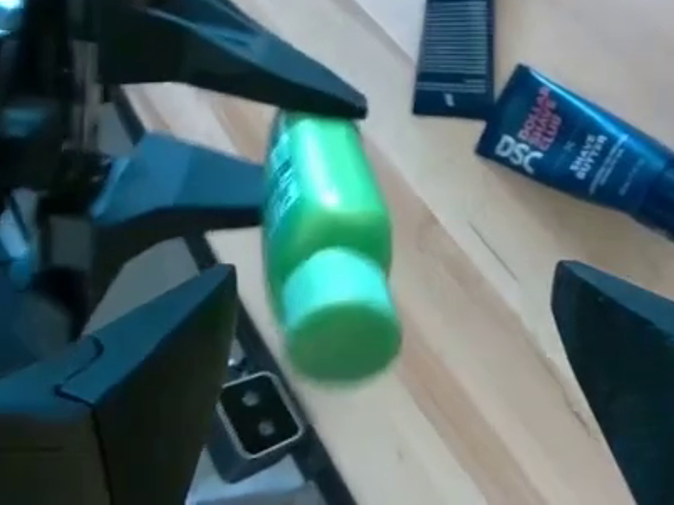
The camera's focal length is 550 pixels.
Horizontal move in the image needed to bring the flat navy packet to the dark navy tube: right.
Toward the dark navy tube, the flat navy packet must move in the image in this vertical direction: down.
